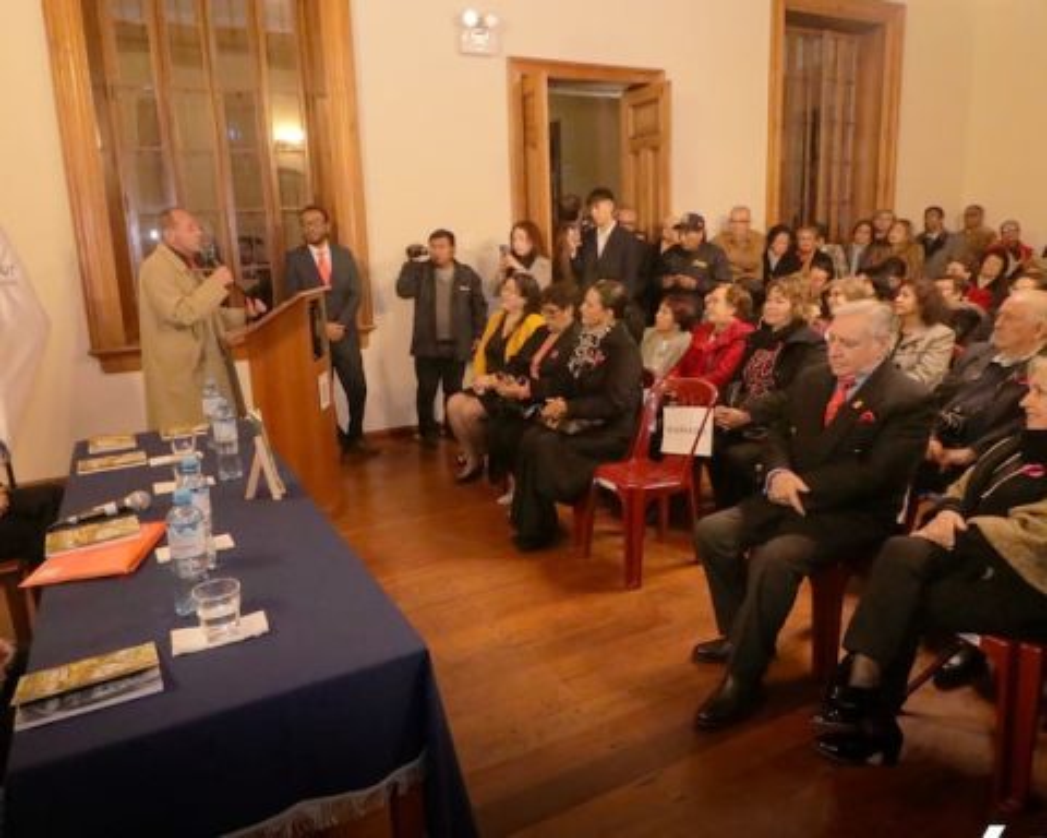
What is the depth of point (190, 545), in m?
1.633
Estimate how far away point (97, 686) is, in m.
1.220
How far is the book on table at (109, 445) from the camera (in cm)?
276.8
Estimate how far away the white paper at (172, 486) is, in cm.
223.5
